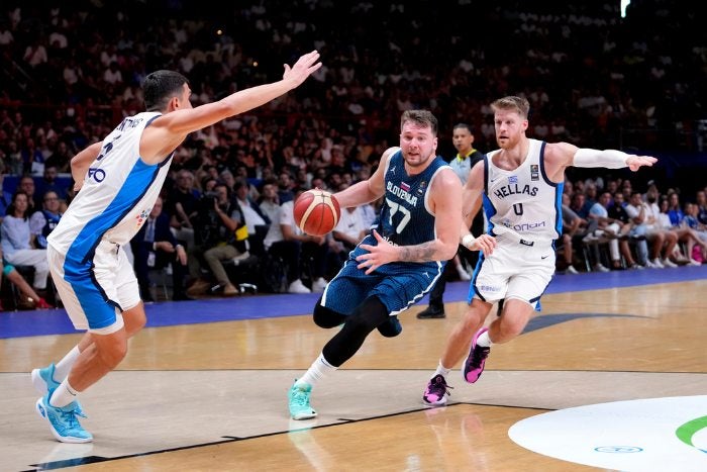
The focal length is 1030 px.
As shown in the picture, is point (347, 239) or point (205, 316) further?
point (347, 239)

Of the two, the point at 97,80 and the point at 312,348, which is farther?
the point at 97,80

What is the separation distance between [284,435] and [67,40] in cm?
1367

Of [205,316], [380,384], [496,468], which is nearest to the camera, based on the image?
[496,468]

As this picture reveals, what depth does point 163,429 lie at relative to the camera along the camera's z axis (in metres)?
5.29

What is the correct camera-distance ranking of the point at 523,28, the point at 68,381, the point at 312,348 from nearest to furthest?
the point at 68,381
the point at 312,348
the point at 523,28

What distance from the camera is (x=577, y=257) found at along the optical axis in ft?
57.6

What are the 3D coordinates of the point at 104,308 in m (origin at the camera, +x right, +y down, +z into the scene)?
(-1.19, 0.35, 4.90)

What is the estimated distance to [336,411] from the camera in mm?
5723

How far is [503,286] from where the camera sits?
6230mm

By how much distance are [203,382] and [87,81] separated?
10968 mm

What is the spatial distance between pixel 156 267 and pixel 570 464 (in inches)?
349

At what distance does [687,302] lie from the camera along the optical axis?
39.1 feet

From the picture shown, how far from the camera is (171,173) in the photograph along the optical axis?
45.5 feet

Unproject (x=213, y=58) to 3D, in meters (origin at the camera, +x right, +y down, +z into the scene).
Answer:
(-2.62, -3.33, 19.23)

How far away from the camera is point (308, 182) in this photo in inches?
593

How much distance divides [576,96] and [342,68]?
6.61 metres

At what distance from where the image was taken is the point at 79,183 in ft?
17.6

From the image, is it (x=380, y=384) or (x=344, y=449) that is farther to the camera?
(x=380, y=384)

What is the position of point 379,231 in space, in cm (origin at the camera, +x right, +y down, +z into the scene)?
(15, -2, 616)

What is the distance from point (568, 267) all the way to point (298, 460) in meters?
12.9

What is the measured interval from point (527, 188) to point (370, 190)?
3.17ft

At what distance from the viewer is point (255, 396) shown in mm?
6203
